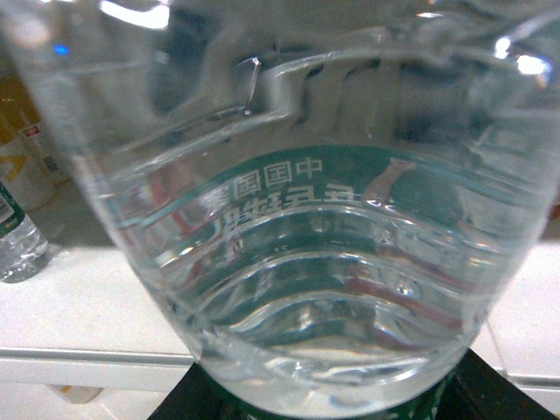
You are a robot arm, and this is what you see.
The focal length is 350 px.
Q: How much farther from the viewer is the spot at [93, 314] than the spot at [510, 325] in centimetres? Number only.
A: 5.0
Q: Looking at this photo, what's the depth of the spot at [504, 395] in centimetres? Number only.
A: 6.2
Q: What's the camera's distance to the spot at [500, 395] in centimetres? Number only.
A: 6.3
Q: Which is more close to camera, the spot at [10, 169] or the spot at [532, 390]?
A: spot at [532, 390]
